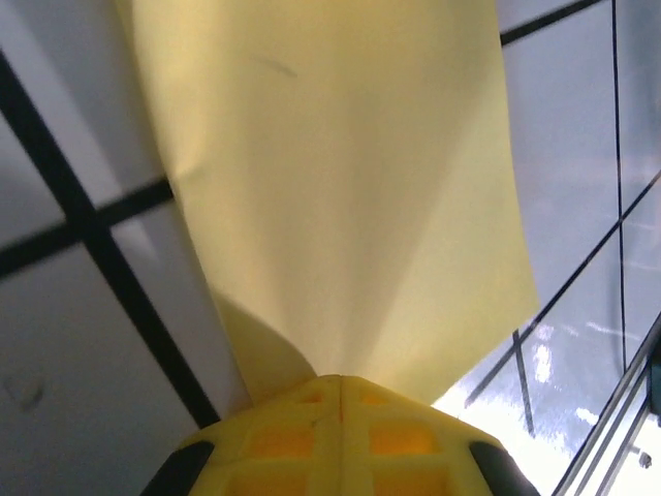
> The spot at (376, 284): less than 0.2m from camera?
Yep.
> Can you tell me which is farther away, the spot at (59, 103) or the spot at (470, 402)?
The spot at (470, 402).
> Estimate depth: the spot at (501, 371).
Around 0.144m.
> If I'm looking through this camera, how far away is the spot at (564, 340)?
Around 0.175m.
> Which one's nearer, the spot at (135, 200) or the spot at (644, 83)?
The spot at (135, 200).
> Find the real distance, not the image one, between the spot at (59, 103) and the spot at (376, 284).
Around 0.071m.
